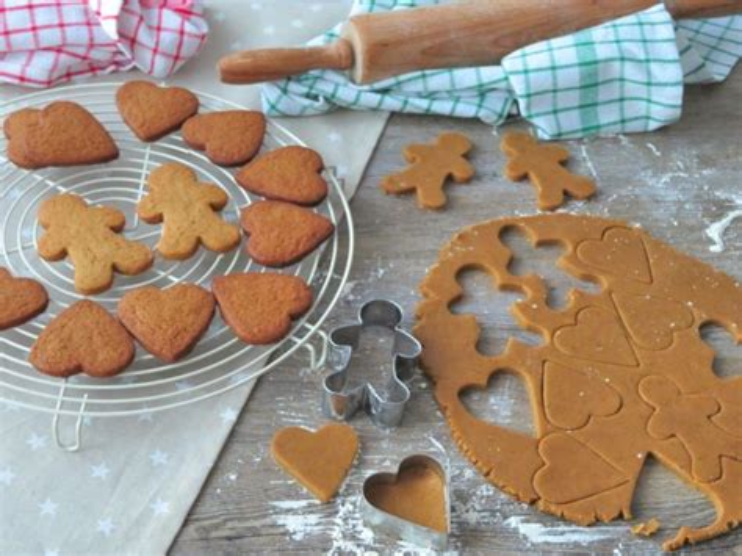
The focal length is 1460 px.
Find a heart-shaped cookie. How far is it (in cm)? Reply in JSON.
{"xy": [83, 343], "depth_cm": 86.9}
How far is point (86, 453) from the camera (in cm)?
85.7
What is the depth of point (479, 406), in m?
0.899
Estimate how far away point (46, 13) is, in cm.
103.9
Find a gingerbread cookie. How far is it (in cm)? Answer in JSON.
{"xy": [90, 241], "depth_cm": 92.3}
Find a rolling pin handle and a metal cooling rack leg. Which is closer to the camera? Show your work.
Rolling pin handle: pixel (284, 63), depth ≈ 100.3 cm
Metal cooling rack leg: pixel (77, 425), depth ≈ 85.7 cm
Compare the depths: 85.7 < 100.3
Answer: metal cooling rack leg
